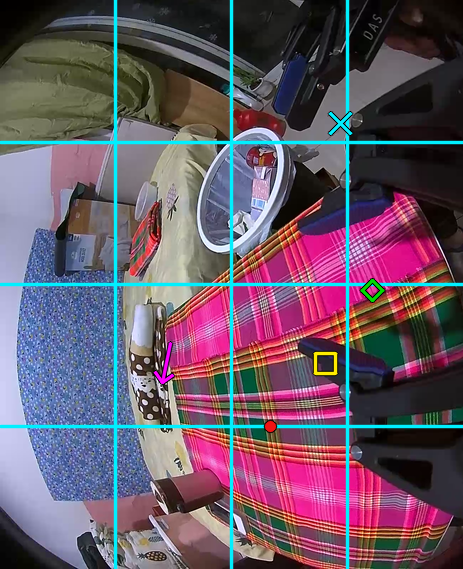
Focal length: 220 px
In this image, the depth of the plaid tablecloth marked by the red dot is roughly 25 cm.
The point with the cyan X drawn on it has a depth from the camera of 68 cm.
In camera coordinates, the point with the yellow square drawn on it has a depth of 9 cm.
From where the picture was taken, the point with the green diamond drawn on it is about 17 cm away.
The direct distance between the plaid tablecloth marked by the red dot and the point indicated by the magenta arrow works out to 60 cm.
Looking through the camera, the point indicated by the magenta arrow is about 72 cm away.
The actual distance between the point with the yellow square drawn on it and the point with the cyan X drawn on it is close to 102 cm.
